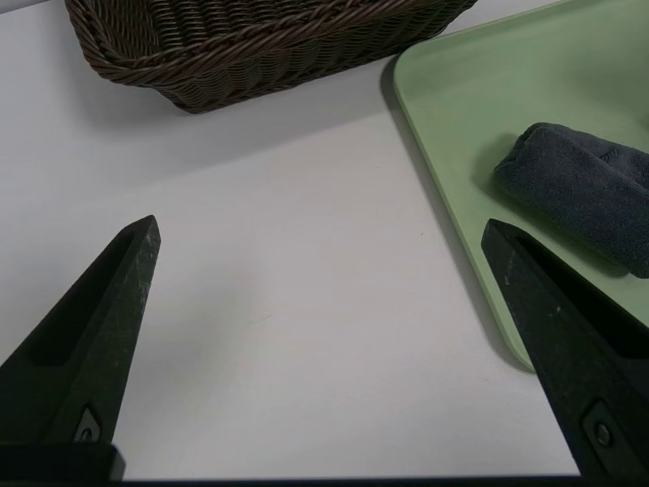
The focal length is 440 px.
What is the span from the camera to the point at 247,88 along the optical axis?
0.338 meters

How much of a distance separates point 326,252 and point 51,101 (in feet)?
0.894

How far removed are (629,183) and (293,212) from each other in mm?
214

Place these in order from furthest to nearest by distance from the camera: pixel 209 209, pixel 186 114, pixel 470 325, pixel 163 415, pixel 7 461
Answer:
pixel 186 114, pixel 209 209, pixel 470 325, pixel 163 415, pixel 7 461

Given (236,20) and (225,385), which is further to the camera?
(236,20)

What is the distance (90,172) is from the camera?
1.103ft

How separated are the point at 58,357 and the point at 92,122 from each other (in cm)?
33.9

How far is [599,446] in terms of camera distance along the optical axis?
82 millimetres

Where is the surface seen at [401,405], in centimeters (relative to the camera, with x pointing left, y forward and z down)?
(-5.0, 28.8, 10.6)

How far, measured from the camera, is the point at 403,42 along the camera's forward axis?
1.160ft

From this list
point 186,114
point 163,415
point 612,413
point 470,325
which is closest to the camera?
point 612,413

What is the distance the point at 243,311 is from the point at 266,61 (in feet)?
0.570

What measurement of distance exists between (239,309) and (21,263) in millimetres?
174

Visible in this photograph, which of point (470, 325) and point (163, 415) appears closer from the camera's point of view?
point (163, 415)

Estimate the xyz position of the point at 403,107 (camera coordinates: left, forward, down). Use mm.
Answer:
(-61, 349, -106)

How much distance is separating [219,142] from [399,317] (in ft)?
0.638

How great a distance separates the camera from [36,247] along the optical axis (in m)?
0.316

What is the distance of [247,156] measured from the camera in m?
0.343

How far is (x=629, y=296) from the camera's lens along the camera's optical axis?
1.024 ft

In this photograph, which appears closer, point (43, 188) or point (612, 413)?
point (612, 413)

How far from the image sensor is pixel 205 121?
352mm

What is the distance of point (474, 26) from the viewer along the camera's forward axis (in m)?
0.368

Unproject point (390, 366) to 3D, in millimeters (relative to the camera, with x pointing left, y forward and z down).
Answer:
(-43, 296, 82)
